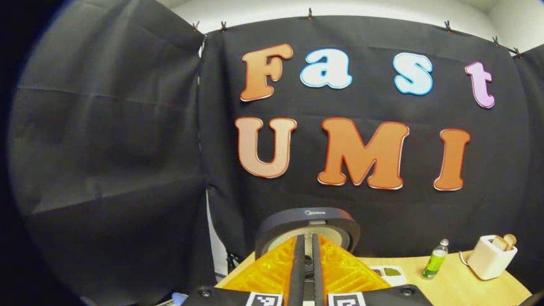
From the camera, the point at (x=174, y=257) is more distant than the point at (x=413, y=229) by 108 millimeters.
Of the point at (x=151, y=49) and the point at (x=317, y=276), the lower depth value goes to the point at (x=317, y=276).
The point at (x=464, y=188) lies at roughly 571 millimeters from the camera.
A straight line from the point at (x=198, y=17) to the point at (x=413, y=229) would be 1844 millimeters long.
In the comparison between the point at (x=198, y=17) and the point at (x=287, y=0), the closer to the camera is the point at (x=287, y=0).
